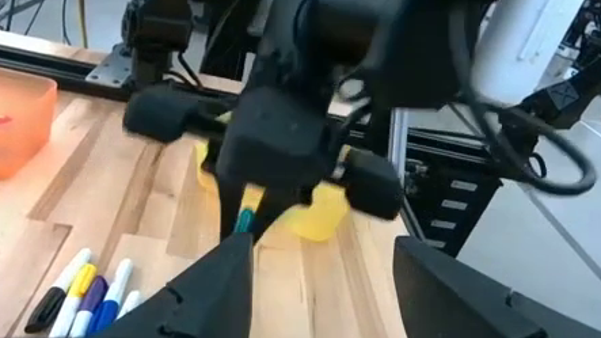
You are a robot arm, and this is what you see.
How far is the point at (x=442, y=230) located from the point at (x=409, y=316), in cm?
74.2 cm

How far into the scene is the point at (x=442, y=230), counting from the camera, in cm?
79.6 cm

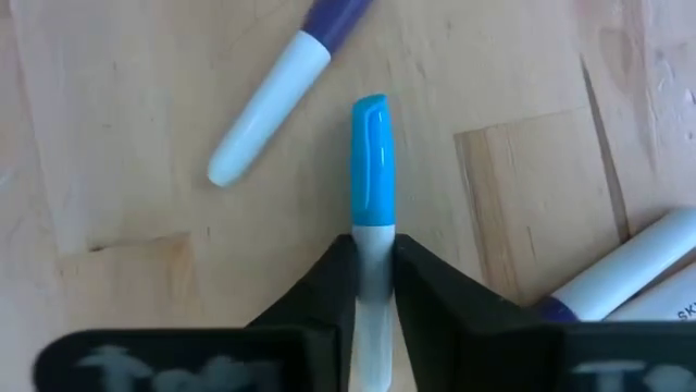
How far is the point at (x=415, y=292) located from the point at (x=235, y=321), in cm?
5.5 cm

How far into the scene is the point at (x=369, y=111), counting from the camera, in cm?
9.1 cm

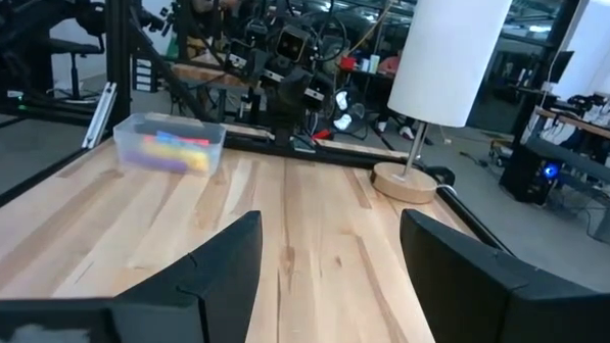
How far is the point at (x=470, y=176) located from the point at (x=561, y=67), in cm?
193.4 cm

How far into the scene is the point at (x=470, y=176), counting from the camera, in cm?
366.8 cm

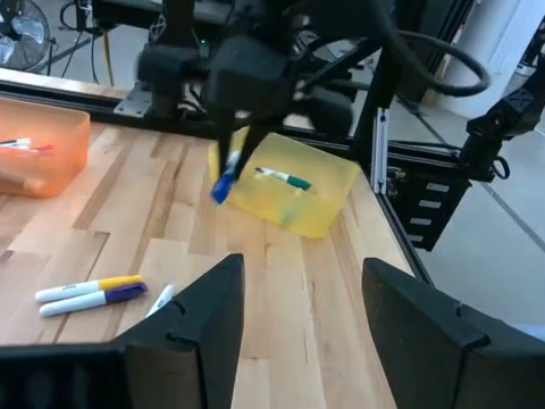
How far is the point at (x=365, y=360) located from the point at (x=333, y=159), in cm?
29.5 cm

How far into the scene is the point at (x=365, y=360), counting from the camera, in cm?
33.6 cm

